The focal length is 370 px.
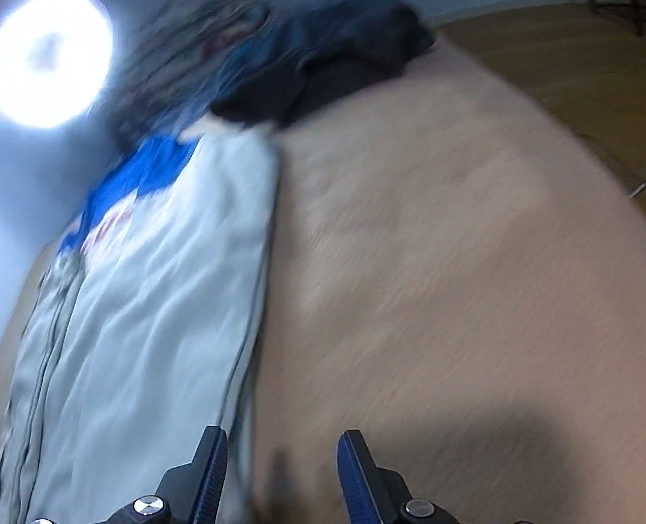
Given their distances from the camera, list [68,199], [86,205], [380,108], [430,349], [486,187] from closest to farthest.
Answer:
[430,349] → [486,187] → [380,108] → [86,205] → [68,199]

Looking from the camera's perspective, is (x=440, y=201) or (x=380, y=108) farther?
(x=380, y=108)

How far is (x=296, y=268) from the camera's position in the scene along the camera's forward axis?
24.1cm

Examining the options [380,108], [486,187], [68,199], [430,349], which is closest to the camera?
[430,349]

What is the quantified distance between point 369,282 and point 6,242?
36.54 inches

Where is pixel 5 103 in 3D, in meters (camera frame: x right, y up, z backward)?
(-0.632, 0.388, -0.516)

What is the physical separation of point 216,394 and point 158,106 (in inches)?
48.98

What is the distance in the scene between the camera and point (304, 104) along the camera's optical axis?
428 mm

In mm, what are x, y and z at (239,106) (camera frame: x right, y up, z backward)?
(-98, 204, -439)

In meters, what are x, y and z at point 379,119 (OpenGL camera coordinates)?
(0.055, 0.135, -0.330)

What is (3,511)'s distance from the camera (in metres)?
0.210

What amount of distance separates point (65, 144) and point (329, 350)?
1.181 m

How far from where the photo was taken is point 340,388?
167mm

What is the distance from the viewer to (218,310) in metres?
0.237

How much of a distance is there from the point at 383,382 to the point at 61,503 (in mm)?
265

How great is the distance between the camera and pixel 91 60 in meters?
0.564

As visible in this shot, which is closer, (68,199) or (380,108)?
(380,108)

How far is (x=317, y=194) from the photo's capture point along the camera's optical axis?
287mm

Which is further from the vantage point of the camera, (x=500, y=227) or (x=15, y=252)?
(x=15, y=252)

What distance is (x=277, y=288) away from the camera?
0.237 metres

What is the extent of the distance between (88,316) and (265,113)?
1.039ft

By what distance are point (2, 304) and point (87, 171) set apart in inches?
21.21

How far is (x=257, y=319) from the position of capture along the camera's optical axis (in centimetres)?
21.9
